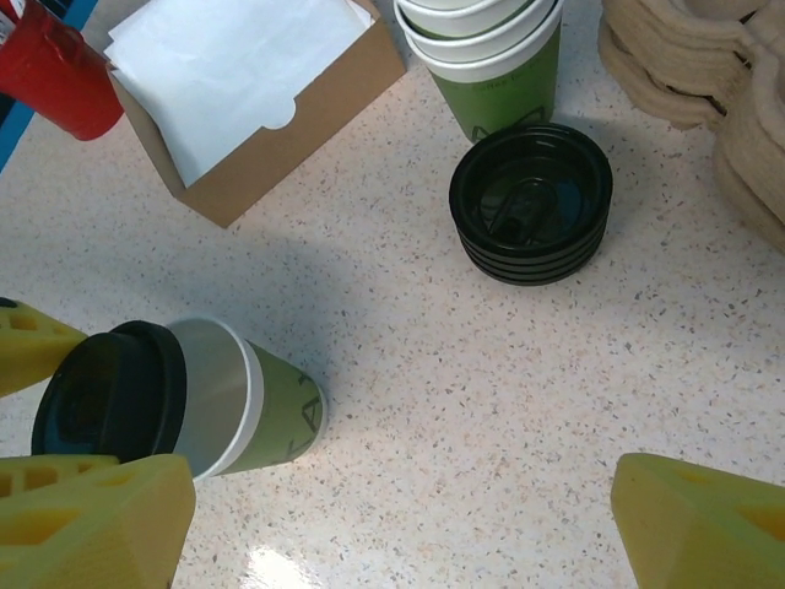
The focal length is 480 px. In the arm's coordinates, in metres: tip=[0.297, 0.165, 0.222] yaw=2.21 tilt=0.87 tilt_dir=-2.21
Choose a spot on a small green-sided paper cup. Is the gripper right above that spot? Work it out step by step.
Small green-sided paper cup: at (280, 416)
Spot straight below the gripper: (520, 477)
Offset right in the picture ≈ -0.116 m
Offset up in the picture ≈ 0.032 m
Picture right, in the arm's axes = (cos(yaw), sin(yaw)) = (cos(2.21), sin(2.21)) = (-0.597, 0.803)
Picture up, in the arm's axes = (-sin(yaw), cos(yaw)) = (-0.803, -0.597)
Move = offset right × picture right + offset up × picture up = -0.116 × (-0.597, 0.803) + 0.032 × (-0.803, -0.597) = (0.044, -0.112) m
Goal = tip + move = (0.297, 0.165) + (0.044, -0.112) = (0.341, 0.053) m
Distance to move = √(0.044² + (-0.112)²) = 0.120 m
Lined up (within 0.02 m)? 0.120 ≥ 0.02, so no
